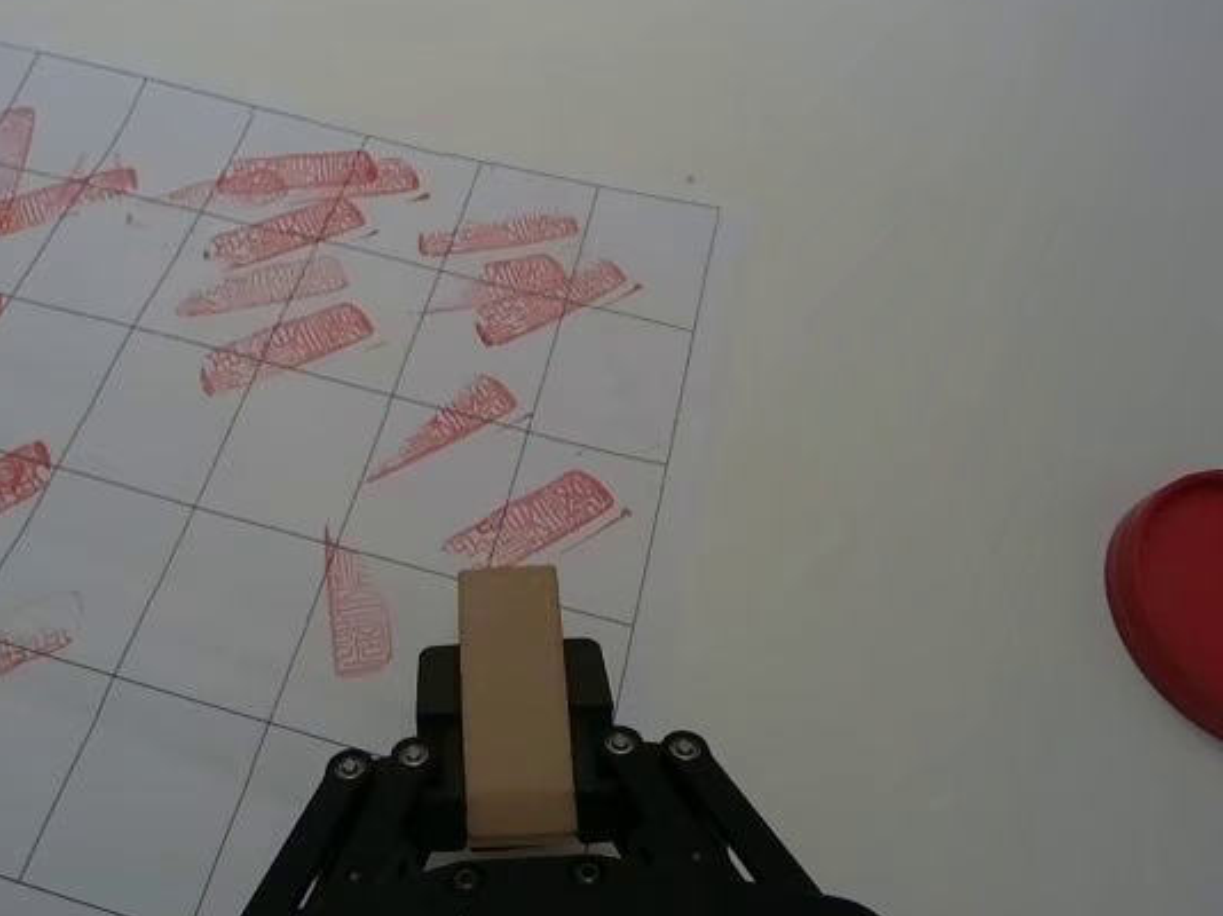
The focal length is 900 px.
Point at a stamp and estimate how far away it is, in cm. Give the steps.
Position in the image: (482, 399)
Opposite edges: (366, 478), (505, 385)
Apparent span = √((505 - 366)² + (478 - 385)²) = 167 px
Real span ≈ 3.7 cm
Depth = focal length × real span / apparent span = 900 × 3.7 / 167 = 19.9 cm
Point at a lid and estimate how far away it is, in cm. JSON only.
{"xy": [1164, 559], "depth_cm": 19.0}
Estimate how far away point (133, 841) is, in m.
0.17
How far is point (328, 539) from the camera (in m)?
0.19
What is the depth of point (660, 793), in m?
0.13
